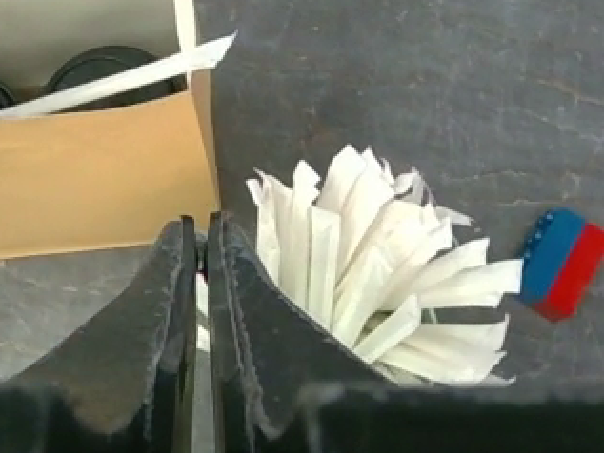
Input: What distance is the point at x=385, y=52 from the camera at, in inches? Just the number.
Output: 24.8
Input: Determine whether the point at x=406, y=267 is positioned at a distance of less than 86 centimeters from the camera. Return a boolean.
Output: True
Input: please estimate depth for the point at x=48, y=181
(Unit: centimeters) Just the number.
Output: 40.8
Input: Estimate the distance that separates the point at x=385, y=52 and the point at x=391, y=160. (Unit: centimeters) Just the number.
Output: 8.7
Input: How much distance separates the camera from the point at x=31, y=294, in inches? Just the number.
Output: 22.5
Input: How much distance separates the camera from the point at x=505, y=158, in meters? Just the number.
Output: 0.615
